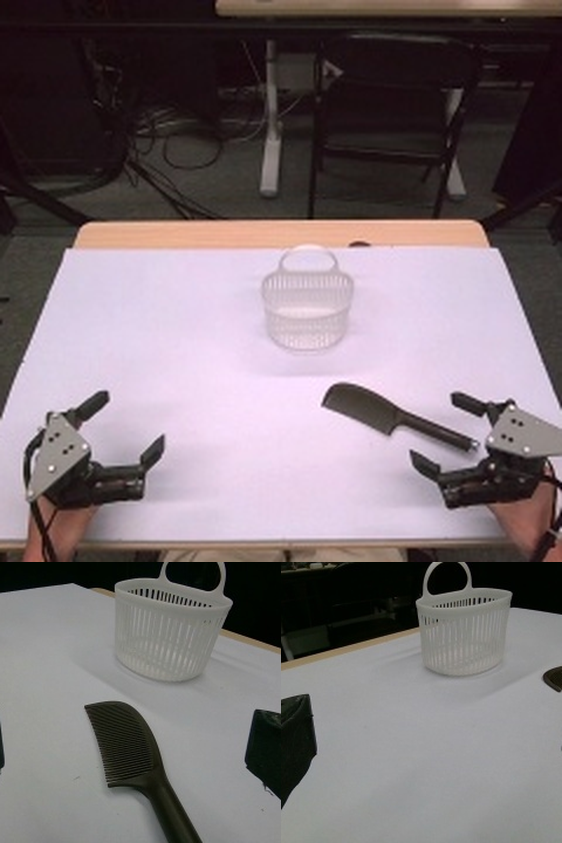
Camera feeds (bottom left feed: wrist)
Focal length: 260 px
**what's the real distance the point at (167, 623) to the comb seen at (130, 747)
Reply in plain English.**
A string stretched from the point at (167, 623) to the comb seen at (130, 747) would measure 14.0 centimetres.

**Depth reading at the comb seen at (130, 747)? Reply in plain English.**
The distance between the camera and the comb seen at (130, 747) comes out to 21.8 centimetres.

**Guess how far the point at (254, 820) is from the lens. Reply in plain English.**
From the viewpoint of this photo, the point at (254, 820) is 19.3 centimetres away.

**What's the depth to the point at (54, 773)? Reply in plain English.**
The estimated depth of the point at (54, 773) from the camera is 19.3 centimetres.

**How far is the point at (254, 820) located from the point at (0, 620)? Reply in plain English.**
The estimated distance from the point at (0, 620) to the point at (254, 820) is 46.7 centimetres.

**Is the point at (0, 620) in front of the point at (55, 691), as seen from the camera? Reply YES or NO.**
NO

**What distance is the point at (41, 756) from the camera at? Reply in plain English.**
From where the picture was taken, the point at (41, 756) is about 20.4 centimetres away.

